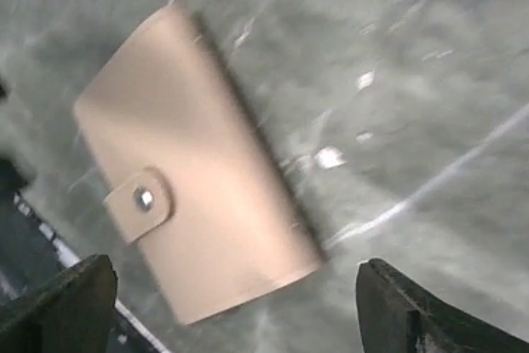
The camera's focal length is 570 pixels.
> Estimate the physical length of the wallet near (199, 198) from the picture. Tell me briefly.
Judging from the image, the wallet near (199, 198) is about 10.5 cm long.
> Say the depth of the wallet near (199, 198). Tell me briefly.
The wallet near (199, 198) sits 20.6 cm from the camera.
